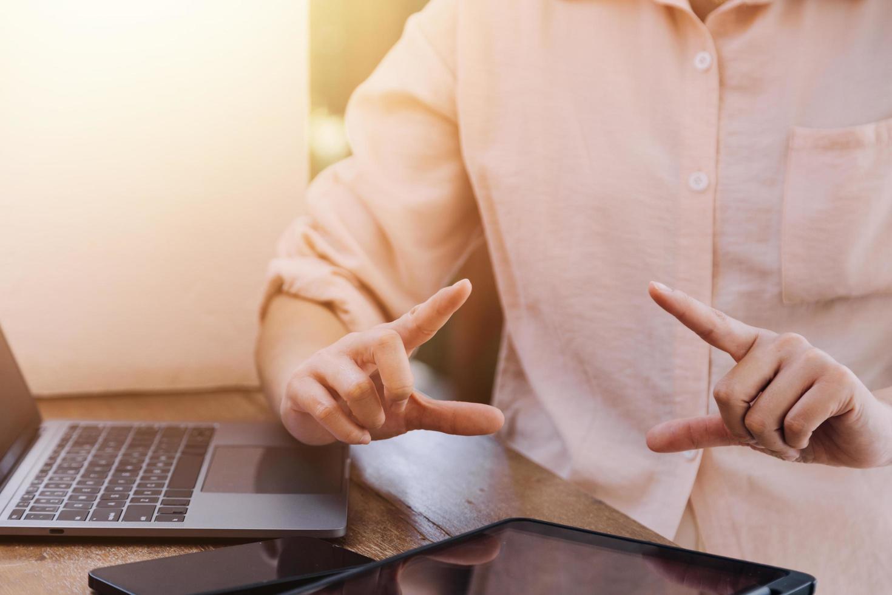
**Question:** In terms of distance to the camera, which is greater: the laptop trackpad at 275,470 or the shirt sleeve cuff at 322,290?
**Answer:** The shirt sleeve cuff.

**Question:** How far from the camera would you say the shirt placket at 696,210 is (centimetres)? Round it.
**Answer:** 78 centimetres.

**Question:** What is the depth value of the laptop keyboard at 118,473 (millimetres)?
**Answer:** 677 millimetres.

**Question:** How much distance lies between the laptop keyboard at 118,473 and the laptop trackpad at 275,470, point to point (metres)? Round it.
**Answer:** 0.10 metres.

